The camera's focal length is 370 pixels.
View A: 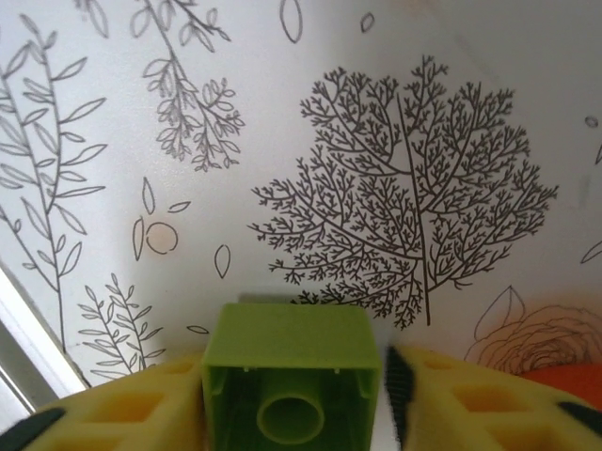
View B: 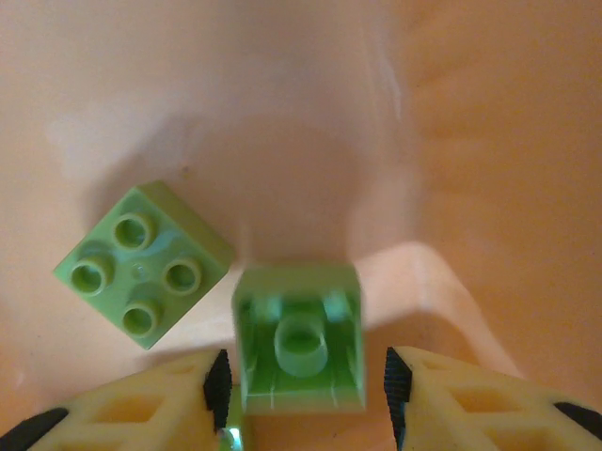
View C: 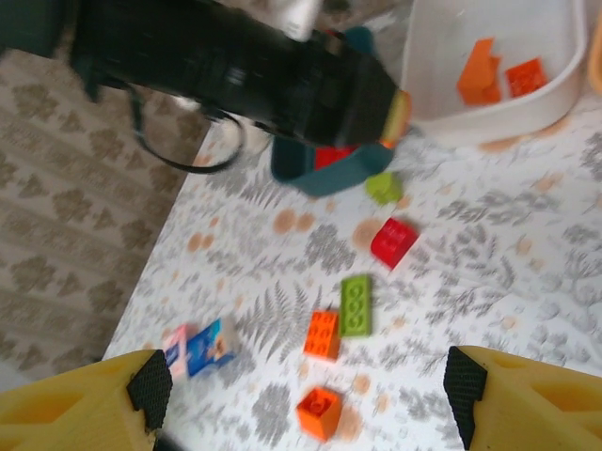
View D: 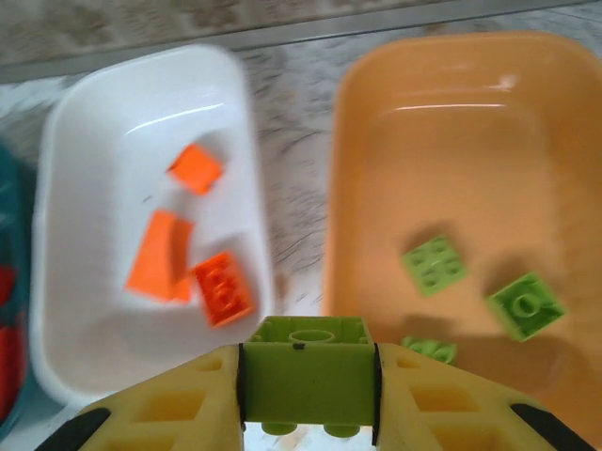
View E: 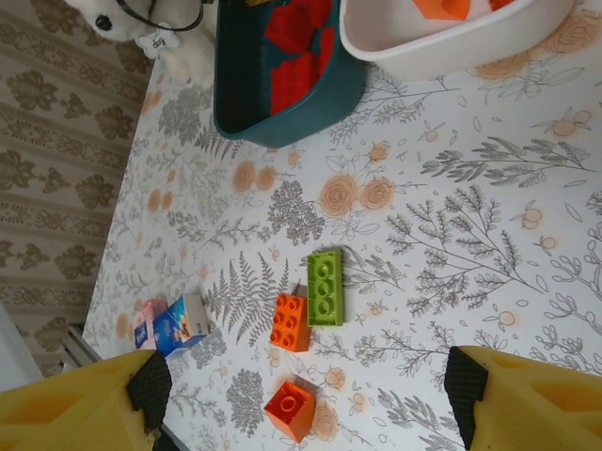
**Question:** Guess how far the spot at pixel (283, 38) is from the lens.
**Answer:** 390 mm

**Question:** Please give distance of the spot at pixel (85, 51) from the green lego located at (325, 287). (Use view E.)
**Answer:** 659 mm

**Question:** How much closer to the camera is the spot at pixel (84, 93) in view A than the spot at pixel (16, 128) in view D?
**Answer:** 307 mm

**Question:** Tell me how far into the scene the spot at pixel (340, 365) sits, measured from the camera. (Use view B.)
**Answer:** 94 mm

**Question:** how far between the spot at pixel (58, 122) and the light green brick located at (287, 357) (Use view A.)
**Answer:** 65 mm

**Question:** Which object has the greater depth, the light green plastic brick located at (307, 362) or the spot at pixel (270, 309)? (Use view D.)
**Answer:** the spot at pixel (270, 309)

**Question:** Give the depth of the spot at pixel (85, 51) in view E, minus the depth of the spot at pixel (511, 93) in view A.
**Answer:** 595 mm

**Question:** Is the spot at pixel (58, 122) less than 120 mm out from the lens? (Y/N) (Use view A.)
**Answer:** Y

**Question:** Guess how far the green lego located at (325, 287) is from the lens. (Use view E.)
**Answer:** 327 mm

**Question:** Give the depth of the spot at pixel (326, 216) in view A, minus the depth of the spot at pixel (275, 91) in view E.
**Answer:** -320 mm

